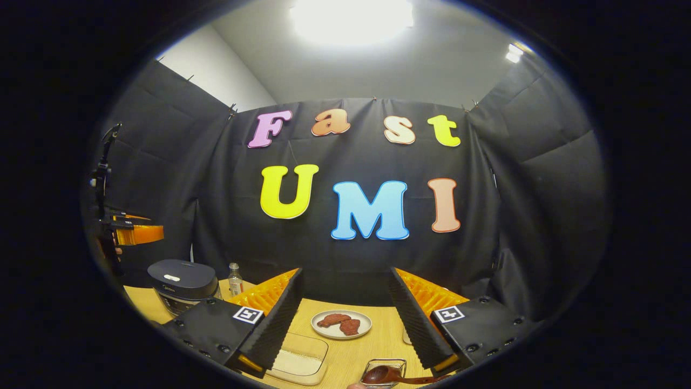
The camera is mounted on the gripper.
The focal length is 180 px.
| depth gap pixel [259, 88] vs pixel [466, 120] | 87.9 centimetres. |
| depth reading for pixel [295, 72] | 161.0 centimetres. |
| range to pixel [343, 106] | 97.1 centimetres. |
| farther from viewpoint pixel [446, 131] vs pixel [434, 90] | Pixel [434, 90]. |
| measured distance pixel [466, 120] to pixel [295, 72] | 211.8 centimetres. |
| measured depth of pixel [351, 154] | 86.0 centimetres. |
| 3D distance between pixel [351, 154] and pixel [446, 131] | 64.4 centimetres. |
